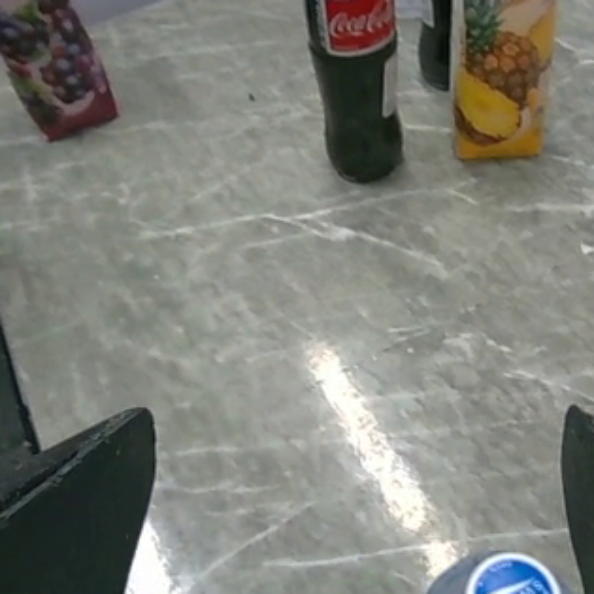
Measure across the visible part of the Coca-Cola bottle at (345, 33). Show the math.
True span ≈ 6.0 cm
Edge pixels: (309, 38), (395, 27)
Span in the image = √((395 - 309)² + (38 - 27)²) = 87 px
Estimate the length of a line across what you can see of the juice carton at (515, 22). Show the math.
True span ≈ 7.0 cm
Edge pixels: (455, 21), (555, 24)
Span in the image = √((555 - 455)² + (24 - 21)²) = 100 px
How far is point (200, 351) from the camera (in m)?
0.535
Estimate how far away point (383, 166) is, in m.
0.605
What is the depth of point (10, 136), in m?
0.681
